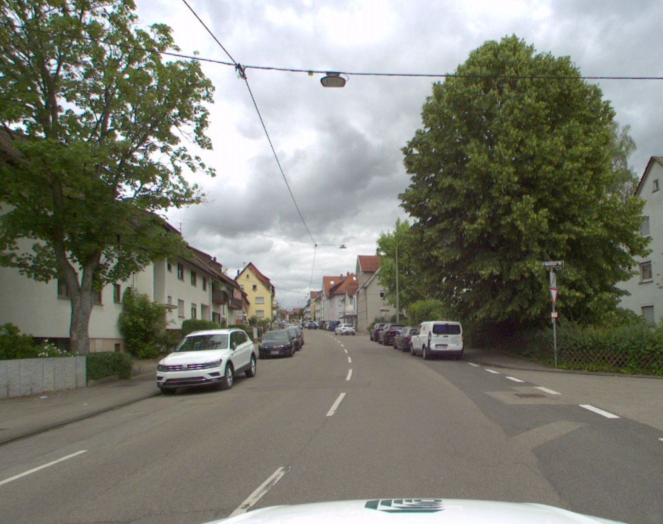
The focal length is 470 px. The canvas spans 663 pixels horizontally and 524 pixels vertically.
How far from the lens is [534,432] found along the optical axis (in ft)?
20.2

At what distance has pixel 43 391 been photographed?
13625 millimetres

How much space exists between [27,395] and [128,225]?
17.3 feet

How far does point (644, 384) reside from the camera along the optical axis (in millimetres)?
11754

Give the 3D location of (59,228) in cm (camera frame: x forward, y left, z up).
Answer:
(1517, 771, 86)

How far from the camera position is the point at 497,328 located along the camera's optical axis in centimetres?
2359

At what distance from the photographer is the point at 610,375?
1521cm

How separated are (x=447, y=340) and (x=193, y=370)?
39.2 ft

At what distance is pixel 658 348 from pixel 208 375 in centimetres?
1511

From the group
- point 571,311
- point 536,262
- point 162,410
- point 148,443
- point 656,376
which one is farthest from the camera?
point 571,311

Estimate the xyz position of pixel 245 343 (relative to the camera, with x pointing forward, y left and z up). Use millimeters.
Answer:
(15992, 2738, -2703)

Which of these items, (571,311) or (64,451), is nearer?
(64,451)

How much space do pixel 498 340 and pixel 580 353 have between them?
688 centimetres

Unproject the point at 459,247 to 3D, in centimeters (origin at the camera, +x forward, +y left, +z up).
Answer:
(2169, -606, 69)

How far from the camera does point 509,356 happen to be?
21.0 m

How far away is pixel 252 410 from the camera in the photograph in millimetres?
9114

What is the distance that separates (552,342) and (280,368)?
11019 mm

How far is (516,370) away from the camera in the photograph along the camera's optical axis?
55.4 feet

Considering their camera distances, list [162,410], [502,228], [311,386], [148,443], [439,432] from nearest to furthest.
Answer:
1. [439,432]
2. [148,443]
3. [162,410]
4. [311,386]
5. [502,228]

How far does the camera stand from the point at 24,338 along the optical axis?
13865mm

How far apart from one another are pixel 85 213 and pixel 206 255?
35.3m

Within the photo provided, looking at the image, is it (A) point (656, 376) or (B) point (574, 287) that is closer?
(A) point (656, 376)

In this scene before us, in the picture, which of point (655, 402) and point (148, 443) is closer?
point (148, 443)
